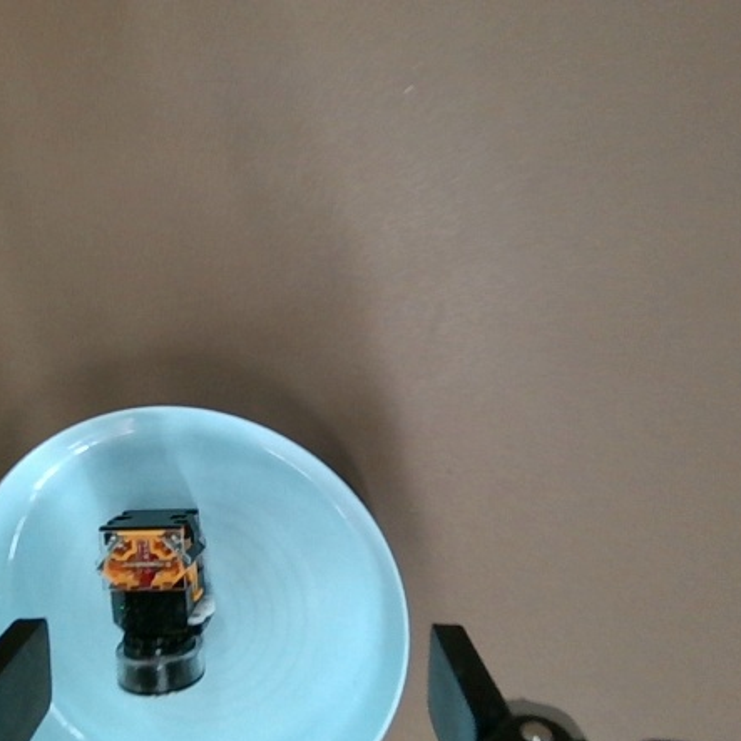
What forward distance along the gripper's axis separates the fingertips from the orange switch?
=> 7.5 centimeters
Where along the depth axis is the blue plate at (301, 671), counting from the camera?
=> 27.3 centimeters
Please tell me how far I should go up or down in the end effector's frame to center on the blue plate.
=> down by 6.5 centimeters
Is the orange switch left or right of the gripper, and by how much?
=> left by 3.9 centimeters
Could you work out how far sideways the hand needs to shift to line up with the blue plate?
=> right by 1.7 centimeters
